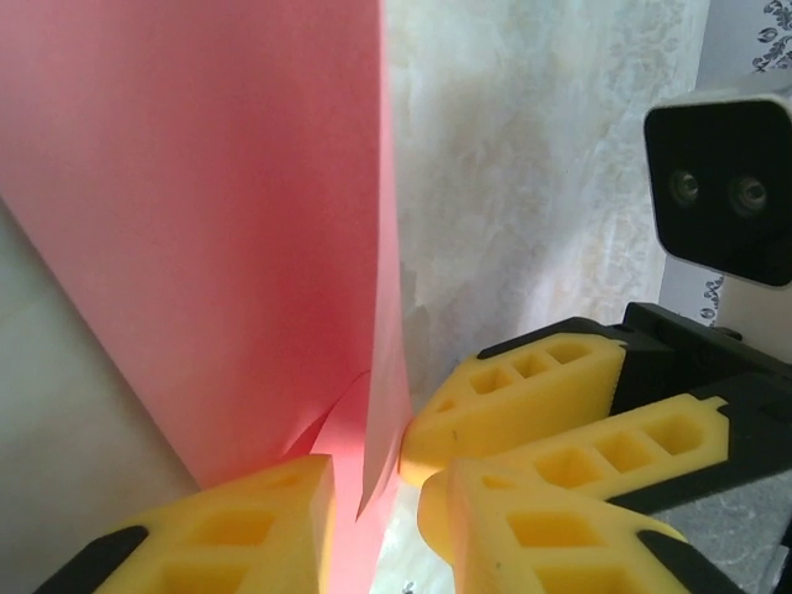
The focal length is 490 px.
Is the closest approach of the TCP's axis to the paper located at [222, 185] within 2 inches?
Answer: no
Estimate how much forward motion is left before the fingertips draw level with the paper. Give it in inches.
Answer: 0.4 inches
